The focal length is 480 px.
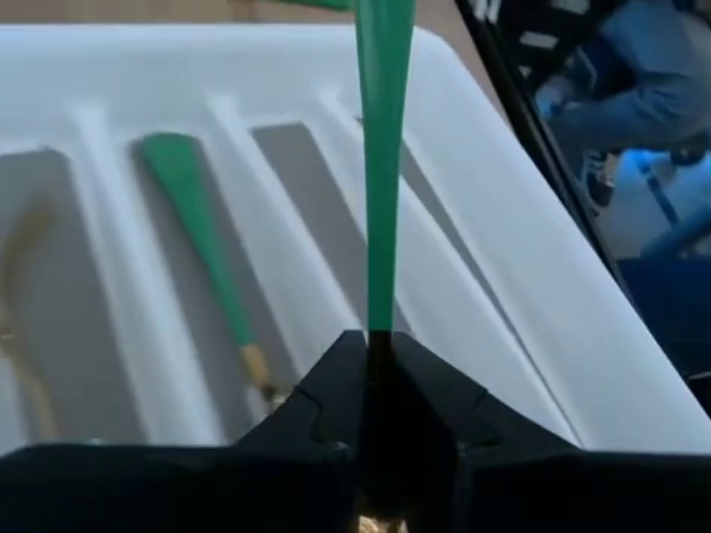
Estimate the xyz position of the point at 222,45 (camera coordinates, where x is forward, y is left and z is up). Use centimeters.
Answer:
(21.5, 6.1, 10.1)

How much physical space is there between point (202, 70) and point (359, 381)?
7.55 inches

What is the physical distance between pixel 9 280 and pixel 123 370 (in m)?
0.054

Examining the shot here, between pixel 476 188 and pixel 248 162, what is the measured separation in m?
0.122

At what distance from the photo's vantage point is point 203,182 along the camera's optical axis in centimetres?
21.3

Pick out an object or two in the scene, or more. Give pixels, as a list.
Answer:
- green handle (381, 252)

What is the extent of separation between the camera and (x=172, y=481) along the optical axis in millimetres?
34

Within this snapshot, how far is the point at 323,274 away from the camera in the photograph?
198mm

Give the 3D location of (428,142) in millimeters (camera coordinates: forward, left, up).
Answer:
(279, -41, 71)

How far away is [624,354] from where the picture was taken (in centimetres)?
21.6

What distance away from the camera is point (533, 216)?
24.0 cm

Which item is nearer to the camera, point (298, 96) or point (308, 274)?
point (308, 274)

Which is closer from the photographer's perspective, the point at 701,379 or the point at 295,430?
the point at 295,430

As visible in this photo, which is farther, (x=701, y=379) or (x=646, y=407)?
(x=701, y=379)

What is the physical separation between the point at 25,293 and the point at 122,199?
0.161 ft

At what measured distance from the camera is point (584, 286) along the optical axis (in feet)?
0.740

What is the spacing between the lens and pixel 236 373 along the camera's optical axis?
0.582ft

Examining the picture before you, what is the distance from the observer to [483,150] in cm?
25.7
